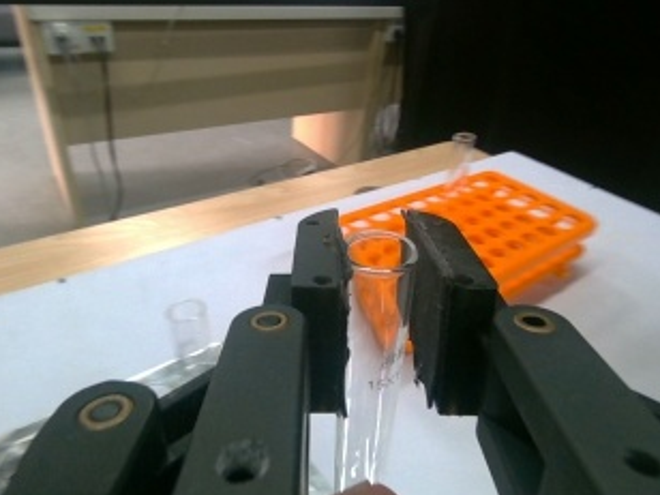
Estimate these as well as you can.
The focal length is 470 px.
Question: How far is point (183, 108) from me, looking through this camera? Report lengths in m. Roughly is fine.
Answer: 1.53

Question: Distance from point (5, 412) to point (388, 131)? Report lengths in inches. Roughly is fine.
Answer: 70

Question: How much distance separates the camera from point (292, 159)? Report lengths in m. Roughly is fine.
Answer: 2.22

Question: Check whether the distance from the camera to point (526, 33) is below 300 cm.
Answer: Yes.

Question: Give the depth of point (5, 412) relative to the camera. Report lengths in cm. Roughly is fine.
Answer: 26

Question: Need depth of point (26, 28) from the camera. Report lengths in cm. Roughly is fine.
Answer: 120

